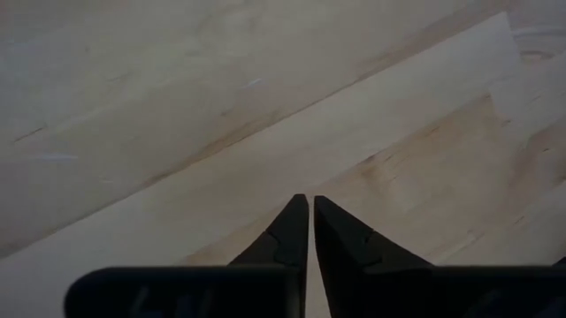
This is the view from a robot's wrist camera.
Q1. Which of the surface at (538, 94) and the tabletop seen at (178, 132) is at the greater distance from the camera?
A1. The more distant is the surface at (538, 94).

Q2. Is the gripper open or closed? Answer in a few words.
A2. Closed or nearly closed.

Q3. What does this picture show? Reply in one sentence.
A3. A dark gripper is seen against a bare, light-coloured wooden surface with long planks running diagonally.

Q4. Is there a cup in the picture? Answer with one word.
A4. No

